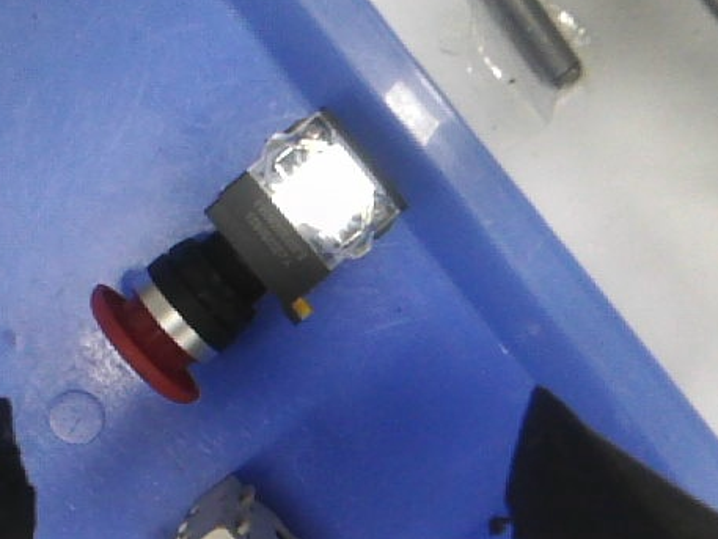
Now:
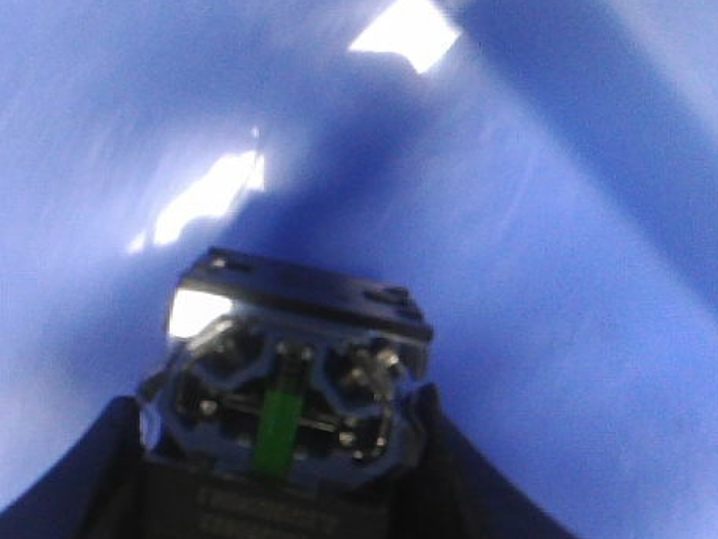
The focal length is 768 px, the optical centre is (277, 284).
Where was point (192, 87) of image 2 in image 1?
[89, 77]
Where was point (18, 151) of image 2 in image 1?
out of view
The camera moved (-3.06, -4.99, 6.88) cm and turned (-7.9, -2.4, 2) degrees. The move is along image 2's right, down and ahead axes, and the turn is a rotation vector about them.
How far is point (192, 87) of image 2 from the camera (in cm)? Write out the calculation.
In image 1: (89, 77)
Lens distortion: small
Corrected for the turn = (89, 77) rotated by (7.9, 2.4, -2) degrees = (105, -32)
Shift in y = -32 − 87 = -119 px
Pixels from centre = -32 − 284 = -316 px
Depth = (focal length × move down − pixels from centre × move ahead) / shift = (768 × (-4.99) − (-316) × 6.88) / (-119) = (-3832.32 − (-2174.08)) / (-119) = -1658.24 / (-119) = 13.9 cm
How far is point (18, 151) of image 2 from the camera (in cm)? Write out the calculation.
In image 1: out of view, so can't triangulate
Estimated depth ≈ 14.3 cm
